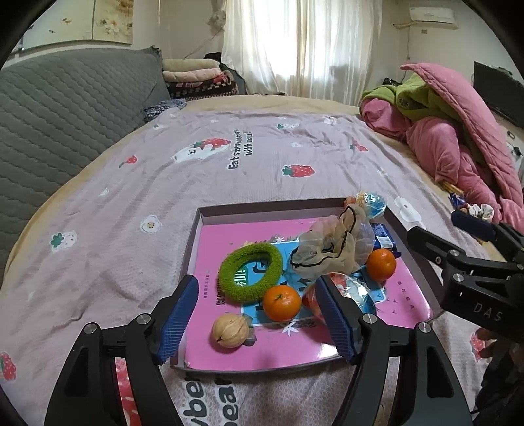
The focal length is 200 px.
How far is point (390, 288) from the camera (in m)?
0.205
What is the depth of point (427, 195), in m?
0.356
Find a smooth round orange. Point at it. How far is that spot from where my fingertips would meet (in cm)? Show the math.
Where the fingertips would meet: at (258, 277), depth: about 13.1 cm
Smooth round orange: at (282, 302), depth: about 18.0 cm
Ahead = object depth - fingertip depth = 18.0 - 13.1 = 4.9 cm
Right of the fingertips: about 2.2 cm
Down from the fingertips: about 3.9 cm
Total distance = sqrt(ahead^2 + right^2 + down^2) = sqrt(4.9^2 + 2.2^2 + 3.9^2) = 6.6 cm
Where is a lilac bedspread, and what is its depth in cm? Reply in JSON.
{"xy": [164, 197], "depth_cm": 35.0}
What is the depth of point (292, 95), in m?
2.268
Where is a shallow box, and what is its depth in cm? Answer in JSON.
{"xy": [193, 249], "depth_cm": 25.4}
